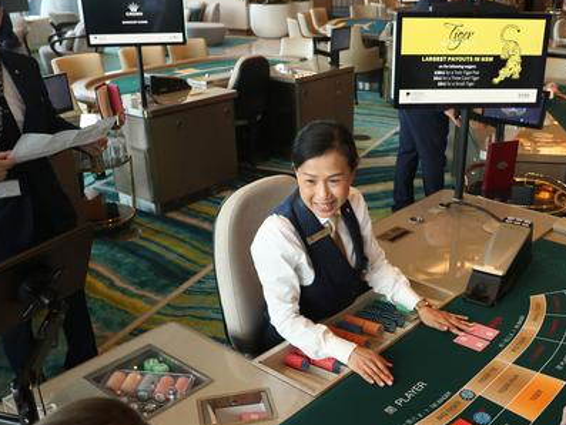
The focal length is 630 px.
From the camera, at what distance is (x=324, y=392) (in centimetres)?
127

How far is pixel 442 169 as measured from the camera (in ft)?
11.5

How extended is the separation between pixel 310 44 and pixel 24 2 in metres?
2.81

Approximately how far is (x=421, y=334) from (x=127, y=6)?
3.23 metres

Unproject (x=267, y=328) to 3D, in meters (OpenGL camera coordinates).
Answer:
(-0.04, -0.32, -1.74)

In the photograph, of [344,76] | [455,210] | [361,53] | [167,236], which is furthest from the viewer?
[361,53]

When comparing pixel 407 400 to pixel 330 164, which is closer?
pixel 407 400

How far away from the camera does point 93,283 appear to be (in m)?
3.46

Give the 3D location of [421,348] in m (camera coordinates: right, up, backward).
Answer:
(0.32, -0.31, -1.40)

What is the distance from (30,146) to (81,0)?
7.39 ft

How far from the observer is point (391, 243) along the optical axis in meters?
1.95

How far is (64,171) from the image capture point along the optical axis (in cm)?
351

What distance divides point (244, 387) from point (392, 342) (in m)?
0.36

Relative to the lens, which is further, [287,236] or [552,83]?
[552,83]

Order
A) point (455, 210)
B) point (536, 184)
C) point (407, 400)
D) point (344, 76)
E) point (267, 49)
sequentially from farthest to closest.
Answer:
point (267, 49), point (344, 76), point (536, 184), point (455, 210), point (407, 400)

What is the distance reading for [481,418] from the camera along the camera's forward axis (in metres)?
1.15

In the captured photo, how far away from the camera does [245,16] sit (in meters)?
13.0

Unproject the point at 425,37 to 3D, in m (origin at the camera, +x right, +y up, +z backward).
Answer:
(0.46, 0.57, -2.01)

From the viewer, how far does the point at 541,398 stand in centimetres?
119

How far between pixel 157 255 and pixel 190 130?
1011 mm

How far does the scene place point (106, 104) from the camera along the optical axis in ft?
9.86

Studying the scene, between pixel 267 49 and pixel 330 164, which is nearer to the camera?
pixel 330 164

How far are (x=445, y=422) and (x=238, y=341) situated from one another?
2.36ft
